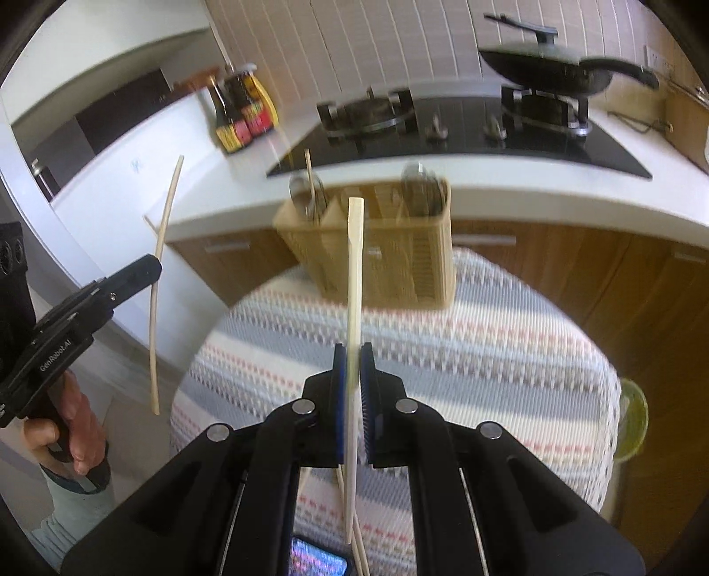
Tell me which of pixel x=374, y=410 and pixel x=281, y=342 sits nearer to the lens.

pixel x=374, y=410

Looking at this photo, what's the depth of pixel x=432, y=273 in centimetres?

27.4

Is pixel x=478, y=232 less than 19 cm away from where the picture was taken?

No

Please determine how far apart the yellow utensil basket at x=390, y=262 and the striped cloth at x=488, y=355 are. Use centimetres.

15.0

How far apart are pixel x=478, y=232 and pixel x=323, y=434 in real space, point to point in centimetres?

36.5

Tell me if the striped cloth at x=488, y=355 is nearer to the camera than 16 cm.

No

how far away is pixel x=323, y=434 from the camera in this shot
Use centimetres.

7.2

